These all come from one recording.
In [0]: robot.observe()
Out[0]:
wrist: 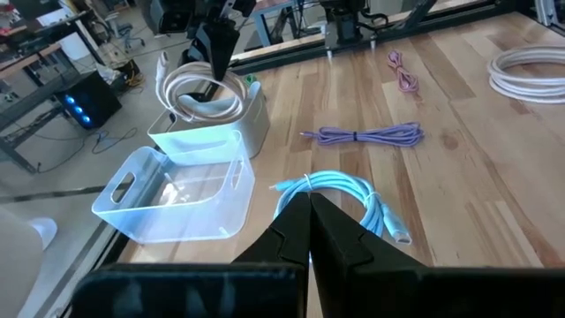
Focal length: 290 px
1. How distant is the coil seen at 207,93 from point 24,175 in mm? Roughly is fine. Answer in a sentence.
The distance of point 24,175 from the coil seen at 207,93 is about 3196 mm.
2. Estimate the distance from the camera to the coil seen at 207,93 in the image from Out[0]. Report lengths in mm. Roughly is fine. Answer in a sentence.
The distance between the camera and the coil seen at 207,93 in the image from Out[0] comes out to 735 mm.
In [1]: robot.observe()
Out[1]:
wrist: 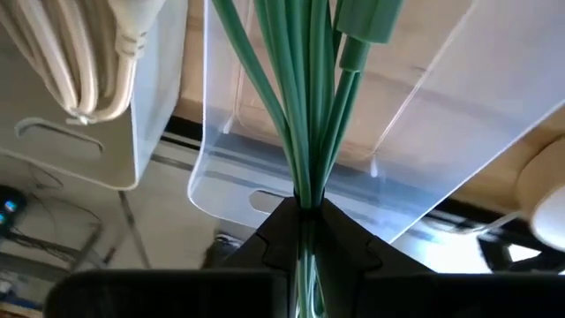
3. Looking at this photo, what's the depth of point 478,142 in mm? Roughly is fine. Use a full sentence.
The distance between the camera and point 478,142 comes out to 211 mm.
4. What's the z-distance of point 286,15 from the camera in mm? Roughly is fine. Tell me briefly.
Looking through the camera, point 286,15 is about 79 mm away.
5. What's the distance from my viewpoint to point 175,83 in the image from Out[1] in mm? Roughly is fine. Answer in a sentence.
The range from the camera to point 175,83 in the image from Out[1] is 200 mm.
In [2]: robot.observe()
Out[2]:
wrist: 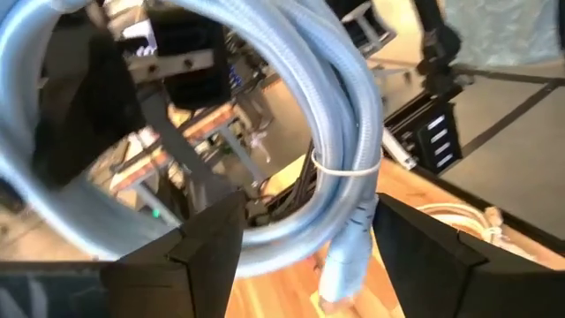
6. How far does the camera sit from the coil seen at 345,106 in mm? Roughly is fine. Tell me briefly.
The depth of the coil seen at 345,106 is 95 mm.
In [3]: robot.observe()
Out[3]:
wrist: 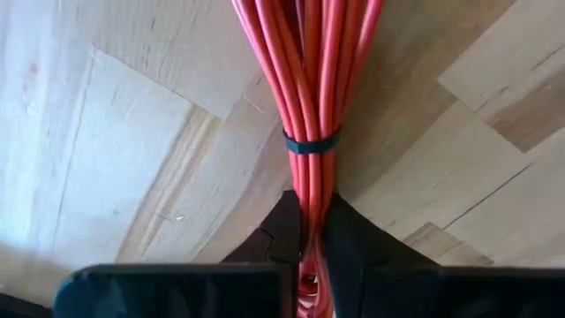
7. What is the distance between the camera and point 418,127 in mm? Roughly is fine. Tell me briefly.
In camera coordinates, point 418,127 has a depth of 83 mm.
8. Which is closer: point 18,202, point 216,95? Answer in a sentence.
In this photo, of point 18,202 and point 216,95, the one closer to the camera is point 216,95.
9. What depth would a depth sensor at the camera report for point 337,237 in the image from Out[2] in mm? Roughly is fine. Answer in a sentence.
Point 337,237 in the image from Out[2] is at a depth of 110 mm.
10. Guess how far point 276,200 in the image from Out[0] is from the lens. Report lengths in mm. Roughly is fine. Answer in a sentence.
Seen from the camera, point 276,200 in the image from Out[0] lies at a depth of 406 mm.
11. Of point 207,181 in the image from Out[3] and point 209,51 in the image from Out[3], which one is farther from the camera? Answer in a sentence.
Of point 209,51 in the image from Out[3] and point 207,181 in the image from Out[3], the one farther from the camera is point 207,181 in the image from Out[3].
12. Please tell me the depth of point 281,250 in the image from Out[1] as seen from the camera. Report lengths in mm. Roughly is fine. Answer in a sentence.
The range from the camera to point 281,250 in the image from Out[1] is 64 mm.
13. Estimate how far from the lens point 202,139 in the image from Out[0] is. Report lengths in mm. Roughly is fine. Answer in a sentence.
In camera coordinates, point 202,139 in the image from Out[0] has a depth of 465 mm.
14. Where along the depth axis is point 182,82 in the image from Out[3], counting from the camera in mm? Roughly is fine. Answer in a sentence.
The distance between the lens and point 182,82 in the image from Out[3] is 79 mm.
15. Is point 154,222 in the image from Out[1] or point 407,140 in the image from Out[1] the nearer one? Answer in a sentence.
Of the two, point 154,222 in the image from Out[1] and point 407,140 in the image from Out[1], the one nearest the camera is point 407,140 in the image from Out[1].
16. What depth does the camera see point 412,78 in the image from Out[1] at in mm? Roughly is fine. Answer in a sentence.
The z-distance from the camera to point 412,78 in the image from Out[1] is 181 mm.
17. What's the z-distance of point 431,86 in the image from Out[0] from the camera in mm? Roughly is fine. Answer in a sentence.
From the lens, point 431,86 in the image from Out[0] is about 508 mm away.
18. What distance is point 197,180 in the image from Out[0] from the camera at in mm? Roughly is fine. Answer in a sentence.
Relative to the camera, point 197,180 in the image from Out[0] sits at a depth of 489 mm.
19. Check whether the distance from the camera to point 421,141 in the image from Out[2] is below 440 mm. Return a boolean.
False
